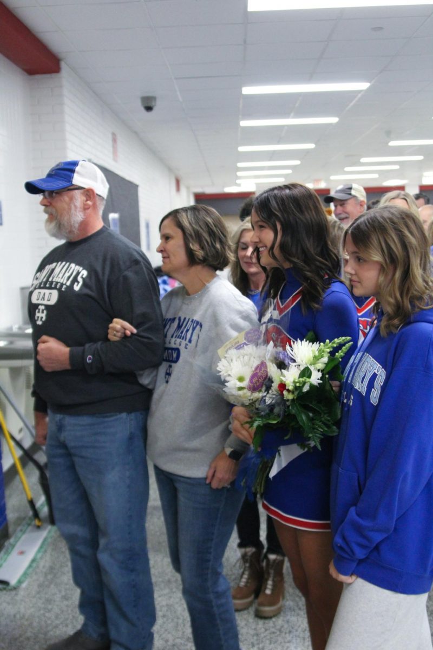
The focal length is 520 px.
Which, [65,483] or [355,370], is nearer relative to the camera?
[355,370]

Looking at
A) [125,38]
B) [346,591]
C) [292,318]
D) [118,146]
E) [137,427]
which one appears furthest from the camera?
[118,146]

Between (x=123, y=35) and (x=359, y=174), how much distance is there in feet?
38.0

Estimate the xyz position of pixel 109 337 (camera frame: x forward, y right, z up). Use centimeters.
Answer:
(167, -34, -4)

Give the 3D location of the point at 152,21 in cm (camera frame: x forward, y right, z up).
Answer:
(396, -48, 229)

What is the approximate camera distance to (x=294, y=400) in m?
1.21

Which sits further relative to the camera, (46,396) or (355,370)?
(46,396)

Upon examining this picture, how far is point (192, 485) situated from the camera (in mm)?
1547

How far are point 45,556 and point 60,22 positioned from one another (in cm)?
362

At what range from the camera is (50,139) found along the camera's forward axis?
4.55 m

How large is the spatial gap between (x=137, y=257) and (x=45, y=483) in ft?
5.64

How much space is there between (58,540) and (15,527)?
321mm

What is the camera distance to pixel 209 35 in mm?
4324

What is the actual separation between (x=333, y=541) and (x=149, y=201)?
8661 mm

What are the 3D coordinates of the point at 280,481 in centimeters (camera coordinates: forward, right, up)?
(139, 17, -41)

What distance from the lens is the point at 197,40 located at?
14.5ft

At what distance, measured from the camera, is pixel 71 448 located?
1.75 metres

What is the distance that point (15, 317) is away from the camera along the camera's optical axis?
4.12 metres

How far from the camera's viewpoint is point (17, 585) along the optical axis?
7.83 ft

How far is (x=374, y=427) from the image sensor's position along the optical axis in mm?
1124

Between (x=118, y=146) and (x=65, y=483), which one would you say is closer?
(x=65, y=483)

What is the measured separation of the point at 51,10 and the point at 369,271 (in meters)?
3.55

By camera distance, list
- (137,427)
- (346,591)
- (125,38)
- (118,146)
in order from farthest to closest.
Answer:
(118,146)
(125,38)
(137,427)
(346,591)
